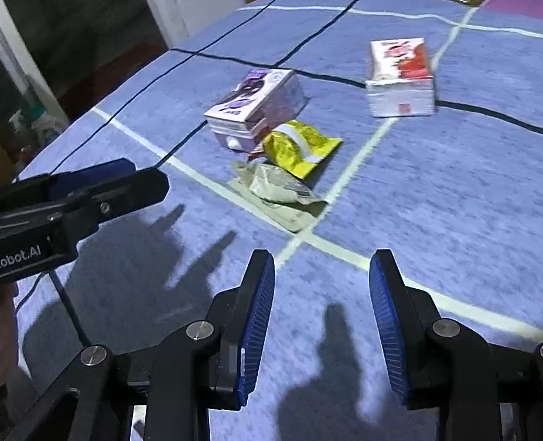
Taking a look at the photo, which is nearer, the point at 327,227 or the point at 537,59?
the point at 327,227

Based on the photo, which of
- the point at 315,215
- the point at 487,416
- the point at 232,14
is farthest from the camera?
the point at 232,14

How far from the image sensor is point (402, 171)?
225 mm

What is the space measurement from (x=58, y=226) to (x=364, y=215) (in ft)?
0.551

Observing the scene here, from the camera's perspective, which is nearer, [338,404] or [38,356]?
[338,404]

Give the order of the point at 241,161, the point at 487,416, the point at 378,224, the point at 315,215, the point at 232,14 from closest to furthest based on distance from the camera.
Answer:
the point at 487,416 < the point at 378,224 < the point at 315,215 < the point at 241,161 < the point at 232,14

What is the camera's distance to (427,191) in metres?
0.208

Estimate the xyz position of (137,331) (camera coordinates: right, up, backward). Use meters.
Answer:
(-0.088, -0.074, -0.217)

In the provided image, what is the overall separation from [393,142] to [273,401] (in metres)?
0.187

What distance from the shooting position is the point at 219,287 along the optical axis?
221mm

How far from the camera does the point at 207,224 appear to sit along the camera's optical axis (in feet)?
0.845

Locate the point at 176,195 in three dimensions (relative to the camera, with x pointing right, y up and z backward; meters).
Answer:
(-0.077, 0.019, -0.287)

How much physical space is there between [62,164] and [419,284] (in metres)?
0.418

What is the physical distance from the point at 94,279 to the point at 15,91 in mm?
1328

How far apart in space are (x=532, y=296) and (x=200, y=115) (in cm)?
32.8

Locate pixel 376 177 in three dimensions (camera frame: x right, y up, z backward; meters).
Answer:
(0.069, 0.028, -0.230)

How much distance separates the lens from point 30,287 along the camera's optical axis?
0.274 meters

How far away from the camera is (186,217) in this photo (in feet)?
0.882

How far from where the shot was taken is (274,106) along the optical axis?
27.8 cm

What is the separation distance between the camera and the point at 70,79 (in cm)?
257.2

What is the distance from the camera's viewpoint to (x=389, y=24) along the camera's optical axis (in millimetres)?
362

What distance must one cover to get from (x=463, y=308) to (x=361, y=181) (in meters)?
0.109
